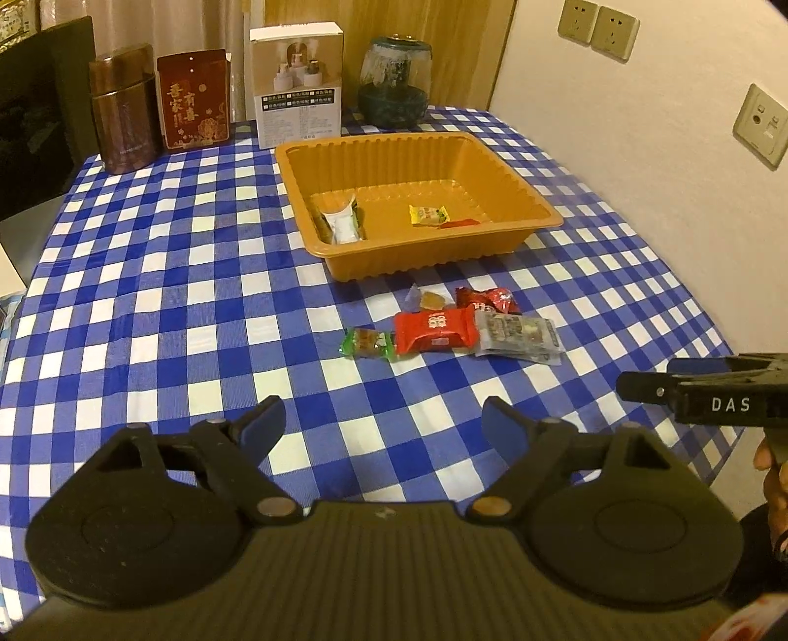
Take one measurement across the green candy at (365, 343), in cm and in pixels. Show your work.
Physical size ≈ 4.2 cm
Endpoints: (342, 341), (394, 347)
Apparent size = √((394 - 342)² + (347 - 341)²) = 52 px
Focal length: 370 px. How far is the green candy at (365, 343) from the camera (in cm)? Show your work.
Distance from the camera = focal length · physical size / apparent size = 370 · 4.2 / 52 = 29.9 cm
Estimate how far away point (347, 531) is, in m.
0.054
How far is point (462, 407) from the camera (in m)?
0.276
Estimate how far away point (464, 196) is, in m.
0.472
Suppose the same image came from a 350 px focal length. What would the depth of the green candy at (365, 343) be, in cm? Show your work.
Distance from the camera = focal length · physical size / apparent size = 350 · 4.2 / 52 = 28.3 cm
